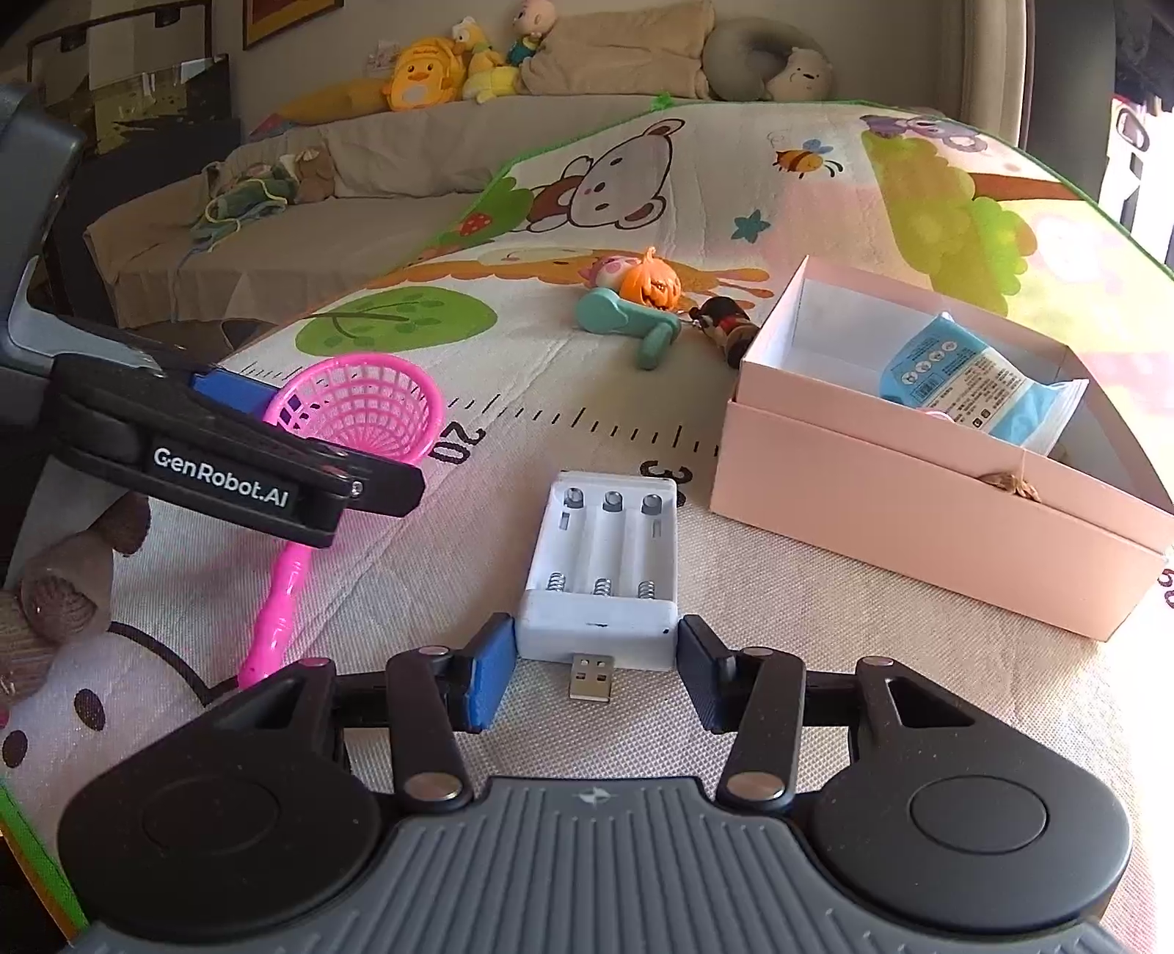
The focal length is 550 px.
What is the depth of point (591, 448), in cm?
25.4
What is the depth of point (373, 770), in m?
0.123
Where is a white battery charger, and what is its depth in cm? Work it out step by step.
Position in the image: (602, 566)
Edge pixels: (531, 563), (677, 576)
Apparent size = √((677 - 531)² + (576 - 563)²) = 147 px
Real size ≈ 4.1 cm
Depth = focal length · real size / apparent size = 550 · 4.1 / 147 = 15.3 cm
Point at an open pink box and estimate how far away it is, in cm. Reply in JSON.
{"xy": [918, 514], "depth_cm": 17.1}
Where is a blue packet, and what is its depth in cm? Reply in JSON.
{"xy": [969, 382], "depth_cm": 21.3}
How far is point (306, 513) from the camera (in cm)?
12.2
